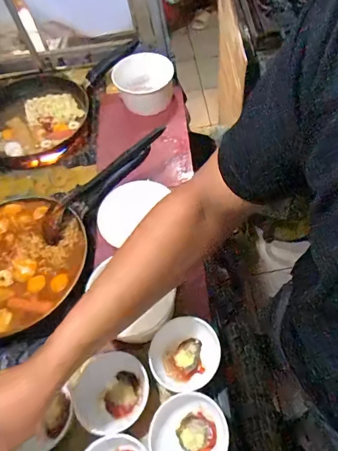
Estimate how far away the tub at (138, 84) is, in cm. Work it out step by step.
Edges: (110, 75), (174, 75)
Real size ≈ 13.6 cm
Size in pixels = 174 - 110 = 64 px
Focal length ≈ 380 px
Depth = focal length * real size / size in pixels = 380 * 13.6 / 64 = 80.8 cm
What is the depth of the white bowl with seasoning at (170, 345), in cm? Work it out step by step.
Edges: (183, 316), (183, 392)
Real size ≈ 10.5 cm
Size in pixels = 392 - 316 = 76 px
Depth = focal length * real size / size in pixels = 380 * 10.5 / 76 = 52.5 cm
